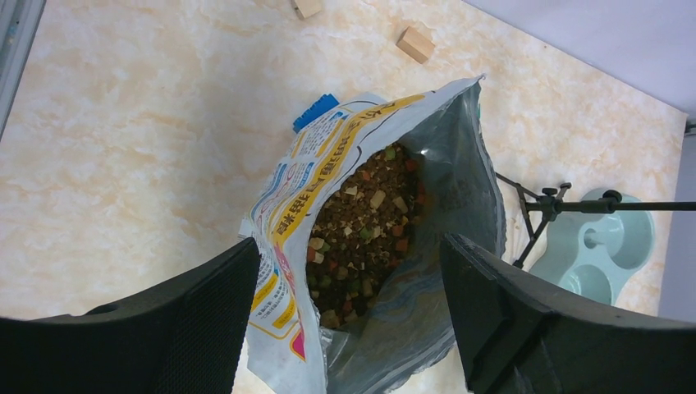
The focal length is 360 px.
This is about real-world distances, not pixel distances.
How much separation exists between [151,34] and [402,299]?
42.8cm

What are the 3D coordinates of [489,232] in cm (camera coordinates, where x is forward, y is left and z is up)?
(24.3, -9.3, -2.4)

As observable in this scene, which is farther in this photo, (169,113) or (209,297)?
(169,113)

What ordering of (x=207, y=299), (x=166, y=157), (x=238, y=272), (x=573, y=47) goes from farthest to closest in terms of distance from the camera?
(x=573, y=47) → (x=166, y=157) → (x=238, y=272) → (x=207, y=299)

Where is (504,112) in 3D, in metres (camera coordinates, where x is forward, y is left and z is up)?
(0.600, -0.256, 0.145)

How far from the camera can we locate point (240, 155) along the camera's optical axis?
1.519ft

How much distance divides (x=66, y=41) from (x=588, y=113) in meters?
0.818

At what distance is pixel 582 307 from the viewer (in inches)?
2.89

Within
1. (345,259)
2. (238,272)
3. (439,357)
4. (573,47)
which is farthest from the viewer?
(573,47)

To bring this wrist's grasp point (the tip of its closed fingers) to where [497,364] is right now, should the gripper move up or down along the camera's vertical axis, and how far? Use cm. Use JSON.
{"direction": "down", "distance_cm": 2.5}

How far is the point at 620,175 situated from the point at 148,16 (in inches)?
32.94

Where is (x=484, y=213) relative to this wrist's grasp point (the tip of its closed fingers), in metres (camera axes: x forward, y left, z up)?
(0.105, -0.094, 0.007)

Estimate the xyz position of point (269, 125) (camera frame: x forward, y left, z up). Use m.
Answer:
(0.476, 0.113, 0.095)

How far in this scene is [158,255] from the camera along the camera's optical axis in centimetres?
43.1

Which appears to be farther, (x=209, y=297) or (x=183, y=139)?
(x=183, y=139)

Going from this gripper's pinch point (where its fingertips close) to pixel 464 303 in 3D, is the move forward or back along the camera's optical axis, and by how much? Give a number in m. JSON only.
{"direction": "back", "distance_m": 0.029}

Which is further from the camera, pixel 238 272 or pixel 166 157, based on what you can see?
pixel 166 157

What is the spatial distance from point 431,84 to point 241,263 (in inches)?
19.83

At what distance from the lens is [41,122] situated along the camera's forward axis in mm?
395

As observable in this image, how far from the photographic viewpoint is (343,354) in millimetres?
269

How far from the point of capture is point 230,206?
459 mm

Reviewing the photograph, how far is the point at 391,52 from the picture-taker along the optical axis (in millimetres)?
534

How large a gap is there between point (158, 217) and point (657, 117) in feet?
3.075

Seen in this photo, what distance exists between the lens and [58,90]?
400 mm

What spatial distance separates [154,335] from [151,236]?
41.6 cm

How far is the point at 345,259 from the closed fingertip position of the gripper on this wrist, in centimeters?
23.6

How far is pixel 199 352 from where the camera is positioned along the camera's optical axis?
0.288 feet
